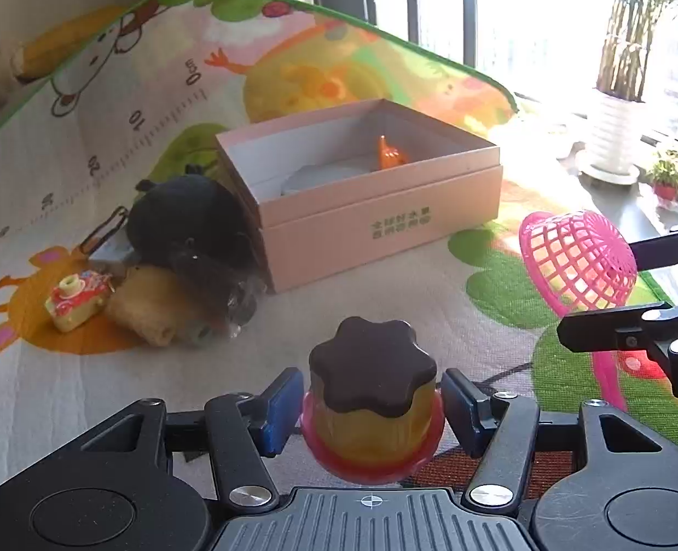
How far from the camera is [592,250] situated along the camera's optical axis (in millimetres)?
173

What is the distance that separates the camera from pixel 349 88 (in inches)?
19.83

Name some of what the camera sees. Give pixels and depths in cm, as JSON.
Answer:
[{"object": "black plush", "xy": [187, 222], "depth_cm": 28.2}, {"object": "pink open box", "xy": [369, 190], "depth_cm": 26.9}, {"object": "orange toy", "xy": [389, 154], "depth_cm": 37.2}, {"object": "toy pudding", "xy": [371, 399], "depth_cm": 10.9}, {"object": "cartoon play mat", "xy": [94, 382], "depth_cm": 22.6}]

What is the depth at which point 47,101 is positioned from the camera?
550mm

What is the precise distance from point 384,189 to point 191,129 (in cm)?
35.2

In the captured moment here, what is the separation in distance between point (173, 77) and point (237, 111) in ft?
0.402

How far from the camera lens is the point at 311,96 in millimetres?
500

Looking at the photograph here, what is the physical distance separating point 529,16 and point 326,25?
232.3 cm

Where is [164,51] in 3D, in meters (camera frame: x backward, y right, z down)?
(-0.510, -0.268, -0.333)

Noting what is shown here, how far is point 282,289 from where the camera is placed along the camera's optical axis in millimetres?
281

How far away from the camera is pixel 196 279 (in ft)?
0.836

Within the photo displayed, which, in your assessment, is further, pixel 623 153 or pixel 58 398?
pixel 623 153

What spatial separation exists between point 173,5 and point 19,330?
0.551 metres

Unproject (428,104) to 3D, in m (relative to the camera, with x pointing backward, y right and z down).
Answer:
(-0.501, 0.116, -0.227)

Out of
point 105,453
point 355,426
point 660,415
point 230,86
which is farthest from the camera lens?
point 230,86

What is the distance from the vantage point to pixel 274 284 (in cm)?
27.6

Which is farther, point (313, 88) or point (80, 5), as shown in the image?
point (80, 5)

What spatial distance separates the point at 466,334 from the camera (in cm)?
23.5
